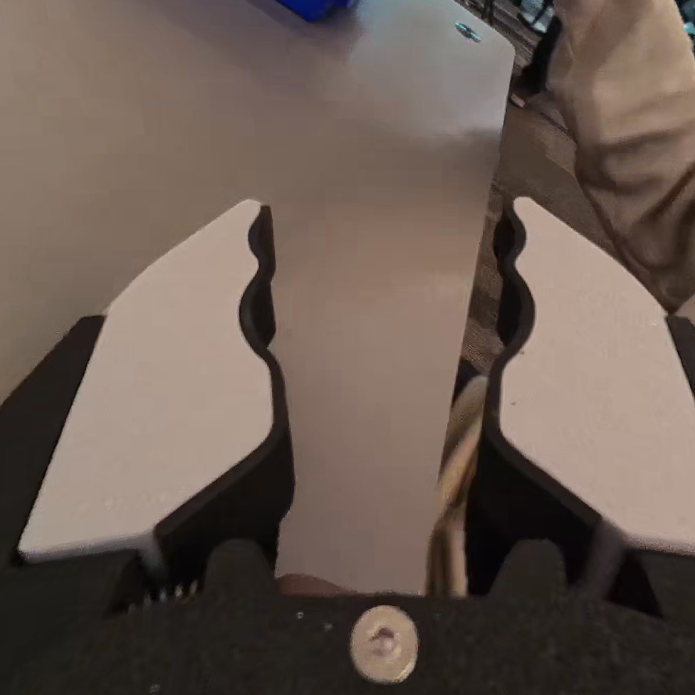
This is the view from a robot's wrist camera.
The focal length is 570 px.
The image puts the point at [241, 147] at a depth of 30.1cm.
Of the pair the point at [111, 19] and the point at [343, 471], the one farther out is the point at [111, 19].
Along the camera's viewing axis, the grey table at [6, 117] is 24.2cm out.
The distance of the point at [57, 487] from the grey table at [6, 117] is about 23.2cm.
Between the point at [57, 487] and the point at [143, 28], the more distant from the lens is the point at [143, 28].
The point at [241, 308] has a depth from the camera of 9.4cm.
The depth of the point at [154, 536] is 6.8cm.
